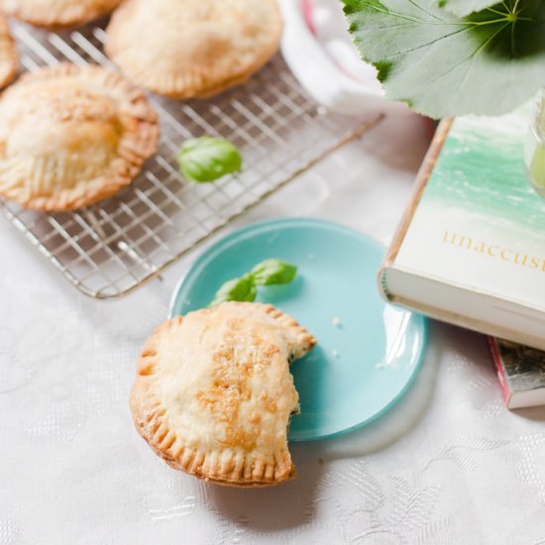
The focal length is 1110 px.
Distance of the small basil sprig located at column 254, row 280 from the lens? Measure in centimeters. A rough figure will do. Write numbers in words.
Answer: seventy-four centimetres
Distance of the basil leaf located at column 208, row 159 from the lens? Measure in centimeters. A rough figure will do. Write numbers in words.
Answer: seventy-six centimetres
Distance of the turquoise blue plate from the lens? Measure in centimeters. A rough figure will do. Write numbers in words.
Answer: seventy-four centimetres
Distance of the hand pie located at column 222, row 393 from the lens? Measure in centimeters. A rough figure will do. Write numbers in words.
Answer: sixty-six centimetres
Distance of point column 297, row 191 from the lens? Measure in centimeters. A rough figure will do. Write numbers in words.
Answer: eighty-one centimetres
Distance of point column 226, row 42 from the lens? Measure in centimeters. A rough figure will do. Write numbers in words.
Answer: eighty-two centimetres
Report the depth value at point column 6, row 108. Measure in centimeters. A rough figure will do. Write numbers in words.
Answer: seventy-nine centimetres
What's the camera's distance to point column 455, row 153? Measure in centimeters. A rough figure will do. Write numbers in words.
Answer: seventy-three centimetres
